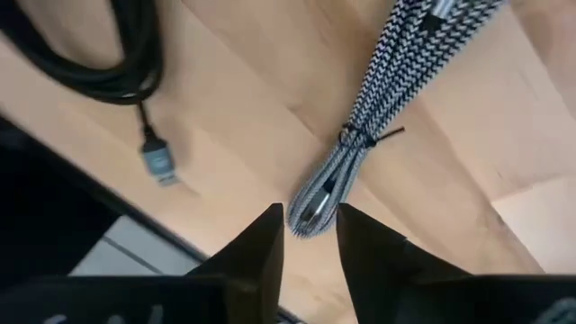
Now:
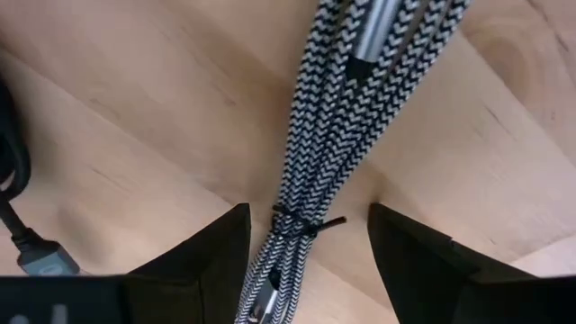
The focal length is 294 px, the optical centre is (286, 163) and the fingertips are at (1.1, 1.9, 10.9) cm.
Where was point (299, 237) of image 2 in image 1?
[358, 149]
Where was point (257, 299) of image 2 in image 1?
[310, 204]
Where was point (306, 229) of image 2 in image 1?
[366, 142]
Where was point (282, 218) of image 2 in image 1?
[348, 134]
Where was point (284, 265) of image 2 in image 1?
[341, 172]
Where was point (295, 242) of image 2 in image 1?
[354, 153]
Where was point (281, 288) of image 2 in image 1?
[333, 192]
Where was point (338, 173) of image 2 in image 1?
[401, 98]
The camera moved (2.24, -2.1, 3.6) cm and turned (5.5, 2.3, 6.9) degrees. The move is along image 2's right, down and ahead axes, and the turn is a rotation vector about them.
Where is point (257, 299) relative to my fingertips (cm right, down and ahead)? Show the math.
Match in image 1: (310, 204)
Lens distortion: small
Corrected for the turn = (310, 204) rotated by (-5.5, -2.3, -6.9) degrees = (305, 230)
Shift in y = 230 - 299 = -69 px
Pixels from centre = 230 - 163 = 67 px
Depth = (focal length * move down - pixels from centre * move ahead) / shift = (294 * (-2.1) - 67 * 3.6) / (-69) = (-617.4 - 241.2) / (-69) = -858.6 / (-69) = 12.4 cm
Right of the camera = (x - centre x) * depth / focal length = (257 - 286) * 12.4 / 294 = -1.2 cm
Down from the camera = (y - centre y) * depth / focal length = (299 - 163) * 12.4 / 294 = 5.7 cm
Offset = (right, down, depth) - fingertips = (-1.2, 5.7, 12.4) - (1.1, 1.9, 10.9) = (-2.3, 3.8, 1.5) cm
Would the fingertips close on that exact spot? no
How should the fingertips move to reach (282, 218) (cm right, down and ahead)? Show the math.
Match in image 1: (348, 134)
Lens distortion: small
Corrected for the turn = (348, 134) rotated by (-5.5, -2.3, -6.9) degrees = (333, 156)
Shift in y = 156 - 218 = -62 px
Pixels from centre = 156 - 163 = -7 px
Depth = (focal length * move down - pixels from centre * move ahead) / shift = (294 * (-2.1) - (-7) * 3.6) / (-62) = (-617.4 - (-25.2)) / (-62) = -592.2 / (-62) = 9.6 cm
Right of the camera = (x - centre x) * depth / focal length = (282 - 286) * 9.6 / 294 = -0.1 cm
Down from the camera = (y - centre y) * depth / focal length = (218 - 163) * 9.6 / 294 = 1.8 cm
Offset = (right, down, depth) - fingertips = (-0.1, 1.8, 9.6) - (1.1, 1.9, 10.9) = (-1.2, -0.1, -1.3) cm
Would the fingertips close on that exact spot? yes
